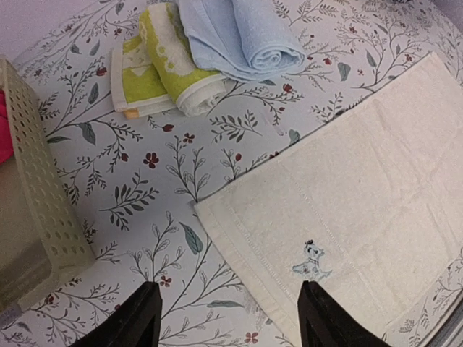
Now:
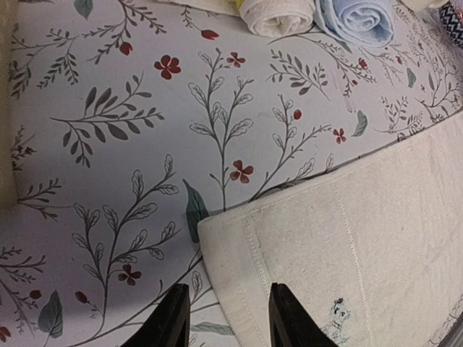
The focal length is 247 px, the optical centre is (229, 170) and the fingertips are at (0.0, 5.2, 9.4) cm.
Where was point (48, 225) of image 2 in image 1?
[116, 266]
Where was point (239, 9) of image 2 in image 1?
[176, 105]
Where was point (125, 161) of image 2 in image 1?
[146, 221]
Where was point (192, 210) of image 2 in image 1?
[188, 237]
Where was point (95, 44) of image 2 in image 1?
[106, 160]
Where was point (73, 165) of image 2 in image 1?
[120, 231]
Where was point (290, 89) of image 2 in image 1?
[229, 141]
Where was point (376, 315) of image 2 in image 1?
[353, 252]
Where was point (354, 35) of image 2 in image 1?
[271, 70]
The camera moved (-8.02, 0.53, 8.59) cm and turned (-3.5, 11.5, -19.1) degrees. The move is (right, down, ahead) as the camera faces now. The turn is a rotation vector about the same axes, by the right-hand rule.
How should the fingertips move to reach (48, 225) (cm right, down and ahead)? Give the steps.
Match in image 1: (116, 266)
Lens distortion: too large to triangulate
Depth ≈ 10.9 cm
Right of the camera ≈ -10.0 cm
Down from the camera ≈ 3.0 cm
Offset = (right, down, depth) − fingertips = (-10.0, 3.0, 10.9) − (0.0, 5.2, 9.4) = (-10.0, -2.2, 1.5) cm
If I closed now, would that point be between the fingertips? no
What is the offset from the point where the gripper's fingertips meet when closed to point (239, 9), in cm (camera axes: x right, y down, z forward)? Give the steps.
Match in image 1: (176, 105)
Lens distortion: noticeable, but triangulation still works here
Without the rotation = (176, 105) rotated by (3.5, -11.5, 19.1) degrees = (150, 61)
Shift in x = 150 − 239 = -89 px
Pixels from centre = 150 − 229 = -79 px
Depth = (focal length × move right − pixels from centre × move ahead) / shift = (247 × (-8.02) − (-79) × 8.59) / (-89) = (-1980.94 − (-678.61)) / (-89) = -1302.33 / (-89) = 14.6 cm
Right of the camera ≈ 0.7 cm
Down from the camera ≈ -11.1 cm
Offset = (right, down, depth) − fingertips = (0.7, -11.1, 14.6) − (0.0, 5.2, 9.4) = (0.7, -16.3, 5.2) cm
If I closed now, would that point be between the fingertips? no
